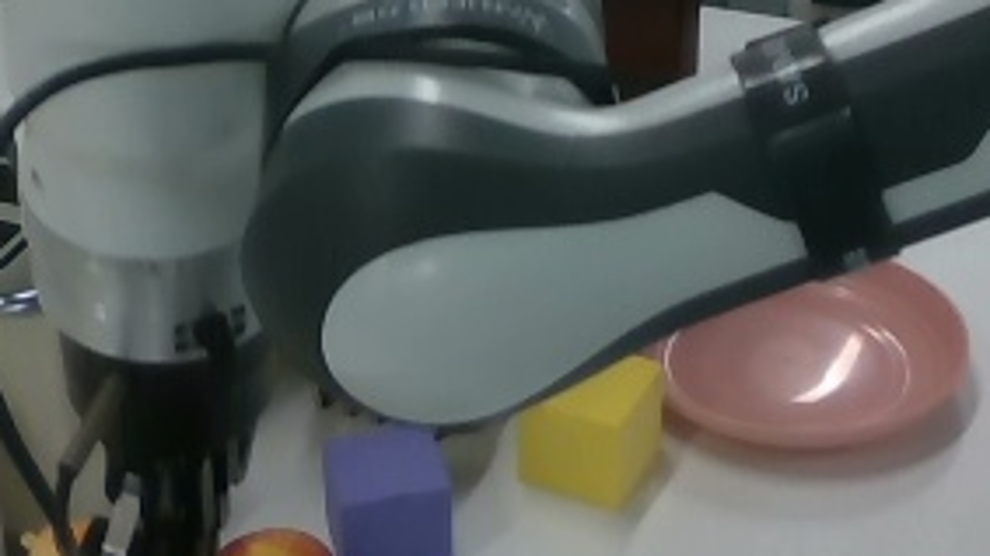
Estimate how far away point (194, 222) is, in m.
0.640
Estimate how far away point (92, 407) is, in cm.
72.0
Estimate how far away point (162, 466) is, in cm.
73.2
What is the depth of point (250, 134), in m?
0.633
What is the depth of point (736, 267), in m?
0.536
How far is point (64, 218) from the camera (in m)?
0.650
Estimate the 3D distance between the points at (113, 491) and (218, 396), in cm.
6.0
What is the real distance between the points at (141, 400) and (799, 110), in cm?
26.9
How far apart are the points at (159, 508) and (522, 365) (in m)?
0.229
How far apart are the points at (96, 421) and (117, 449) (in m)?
0.012
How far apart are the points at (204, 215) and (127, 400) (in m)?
0.093
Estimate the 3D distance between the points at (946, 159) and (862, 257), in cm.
3.6
